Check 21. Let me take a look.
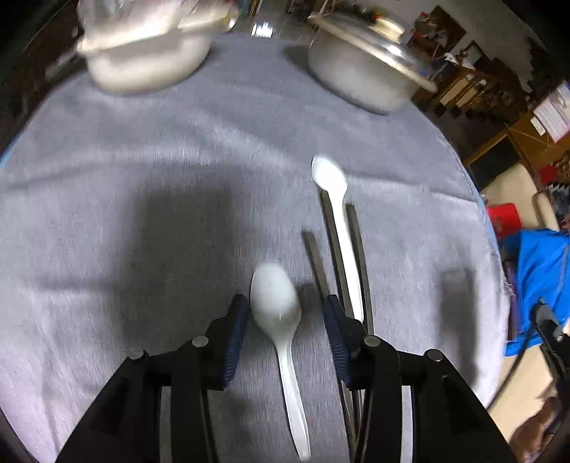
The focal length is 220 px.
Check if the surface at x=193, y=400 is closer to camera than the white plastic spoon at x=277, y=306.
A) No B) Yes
B
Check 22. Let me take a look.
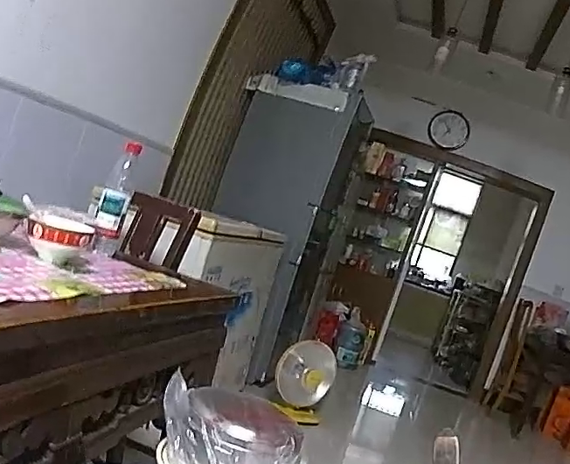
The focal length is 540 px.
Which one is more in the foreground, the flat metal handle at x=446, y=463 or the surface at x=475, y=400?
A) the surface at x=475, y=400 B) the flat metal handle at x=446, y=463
B
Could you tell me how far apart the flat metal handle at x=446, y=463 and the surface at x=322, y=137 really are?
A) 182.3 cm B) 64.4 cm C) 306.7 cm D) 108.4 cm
C
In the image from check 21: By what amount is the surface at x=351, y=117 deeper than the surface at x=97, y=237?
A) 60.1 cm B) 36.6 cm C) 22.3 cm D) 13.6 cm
D
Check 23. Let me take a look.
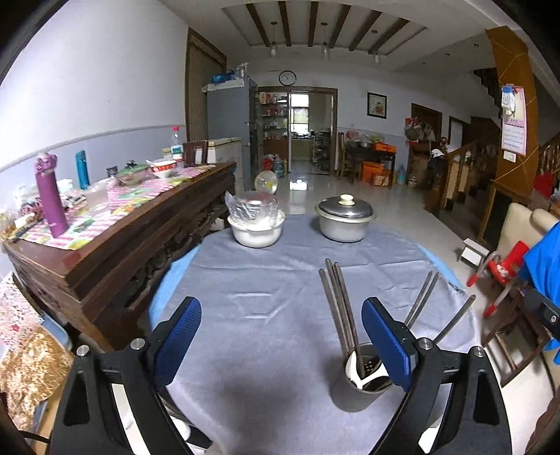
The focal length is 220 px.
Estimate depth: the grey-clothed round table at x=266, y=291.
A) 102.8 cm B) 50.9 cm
B
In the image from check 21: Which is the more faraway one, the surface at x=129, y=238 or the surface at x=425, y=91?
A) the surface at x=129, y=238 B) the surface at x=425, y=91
B
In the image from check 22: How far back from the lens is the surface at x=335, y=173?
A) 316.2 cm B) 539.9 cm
A
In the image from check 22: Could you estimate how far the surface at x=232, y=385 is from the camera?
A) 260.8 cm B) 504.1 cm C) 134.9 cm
A
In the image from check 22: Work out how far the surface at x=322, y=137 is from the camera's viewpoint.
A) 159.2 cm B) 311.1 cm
B
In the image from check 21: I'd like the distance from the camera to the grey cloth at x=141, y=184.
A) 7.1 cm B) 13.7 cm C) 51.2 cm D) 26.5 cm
B
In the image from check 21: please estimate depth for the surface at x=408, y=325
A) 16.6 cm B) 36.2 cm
A
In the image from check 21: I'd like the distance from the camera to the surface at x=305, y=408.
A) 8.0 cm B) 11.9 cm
B
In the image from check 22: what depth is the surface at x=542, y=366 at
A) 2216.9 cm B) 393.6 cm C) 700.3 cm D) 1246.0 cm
B
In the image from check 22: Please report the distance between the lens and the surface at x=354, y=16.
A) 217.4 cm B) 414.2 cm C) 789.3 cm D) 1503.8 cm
B
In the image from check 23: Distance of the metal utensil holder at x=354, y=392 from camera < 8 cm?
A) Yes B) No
B
